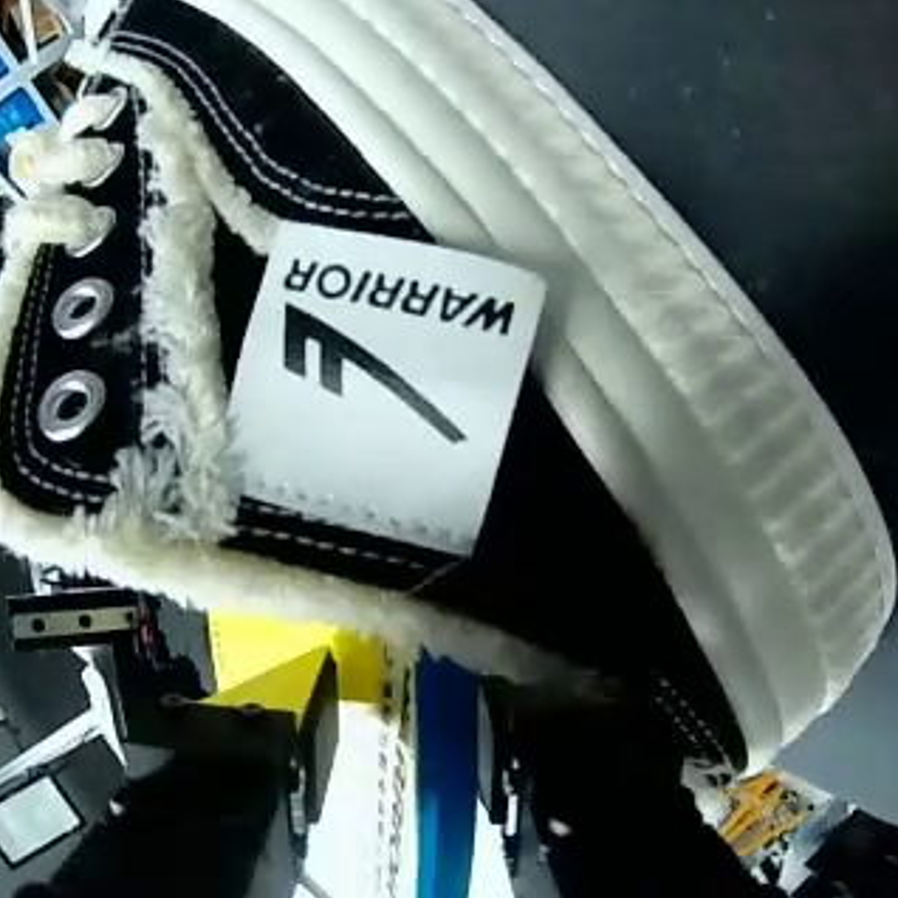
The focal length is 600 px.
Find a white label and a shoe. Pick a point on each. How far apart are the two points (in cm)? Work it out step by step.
White label: at (385, 360), depth ≈ 6.9 cm
Shoe: at (679, 552), depth ≈ 6.9 cm
Offset across the image ≈ 4.5 cm
Depth offset = 6.9 − 6.9 = 0.0 cm
Total distance = √(offset across the image² + depth offset²) = √(4.5² + 0.0²) = 4.5 cm
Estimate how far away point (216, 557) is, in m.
0.069
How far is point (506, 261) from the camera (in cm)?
7.3
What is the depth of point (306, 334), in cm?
7.2
